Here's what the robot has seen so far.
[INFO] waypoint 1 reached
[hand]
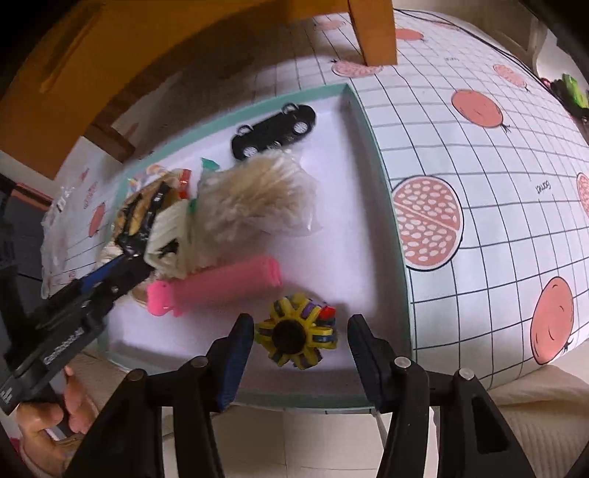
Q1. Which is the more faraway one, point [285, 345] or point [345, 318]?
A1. point [345, 318]

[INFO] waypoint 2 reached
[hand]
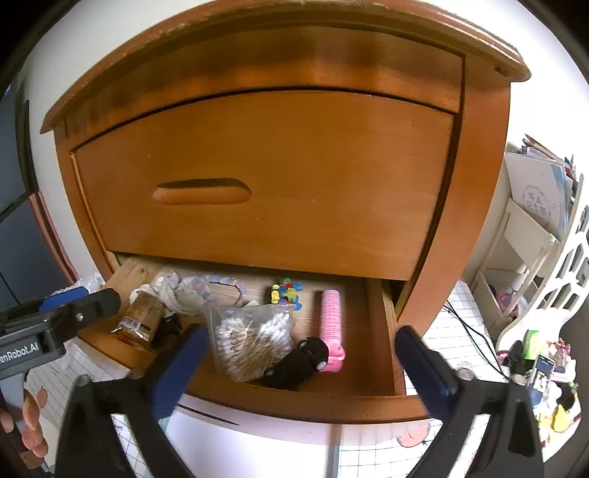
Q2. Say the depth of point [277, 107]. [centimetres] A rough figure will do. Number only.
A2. 12

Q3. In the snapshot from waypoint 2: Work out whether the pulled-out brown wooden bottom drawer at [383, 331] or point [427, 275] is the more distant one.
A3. pulled-out brown wooden bottom drawer at [383, 331]

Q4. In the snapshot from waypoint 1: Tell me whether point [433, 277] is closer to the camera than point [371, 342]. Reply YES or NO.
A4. NO.

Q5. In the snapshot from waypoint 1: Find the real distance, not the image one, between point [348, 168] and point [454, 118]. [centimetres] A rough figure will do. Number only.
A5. 12

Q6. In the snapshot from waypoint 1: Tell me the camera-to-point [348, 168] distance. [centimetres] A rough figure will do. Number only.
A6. 15

